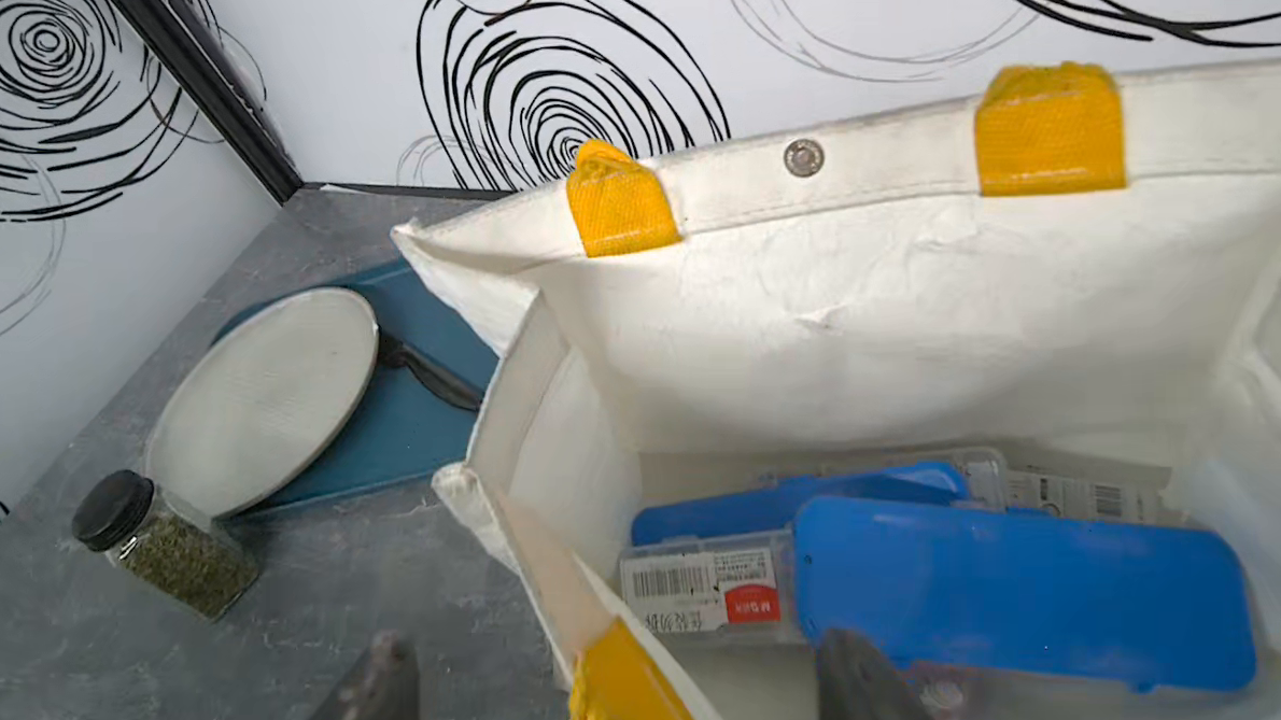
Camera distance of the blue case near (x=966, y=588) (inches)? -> Looks like 10.2 in.
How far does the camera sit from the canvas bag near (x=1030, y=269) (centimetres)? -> Around 24.2 cm.
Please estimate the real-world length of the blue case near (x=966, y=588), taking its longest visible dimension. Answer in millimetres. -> I make the blue case near (x=966, y=588) about 155 mm.
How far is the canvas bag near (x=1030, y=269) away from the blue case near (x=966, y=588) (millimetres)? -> It comes to 109 mm.
